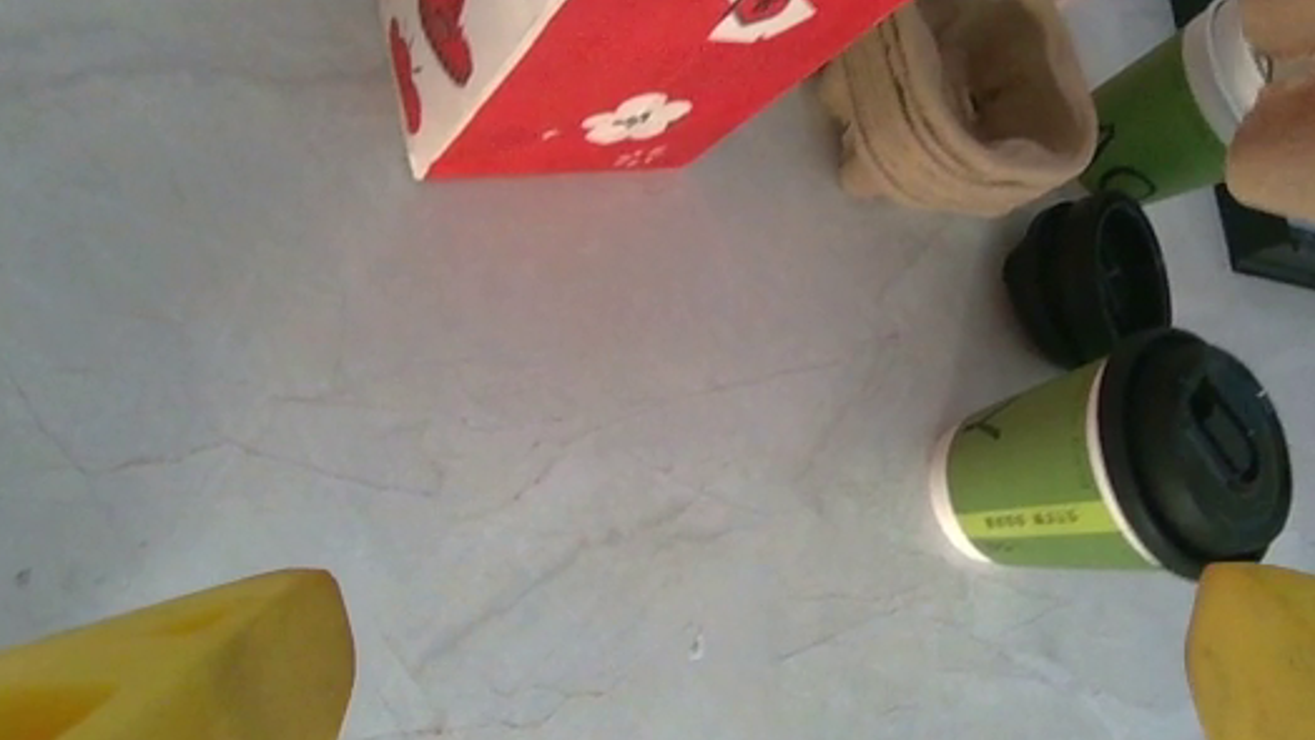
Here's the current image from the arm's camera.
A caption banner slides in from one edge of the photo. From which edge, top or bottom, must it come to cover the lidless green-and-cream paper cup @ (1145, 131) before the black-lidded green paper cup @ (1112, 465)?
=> top
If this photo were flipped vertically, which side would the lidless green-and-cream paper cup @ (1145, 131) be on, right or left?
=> right
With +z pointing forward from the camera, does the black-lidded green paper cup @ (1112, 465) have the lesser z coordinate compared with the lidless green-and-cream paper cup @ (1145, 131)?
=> yes
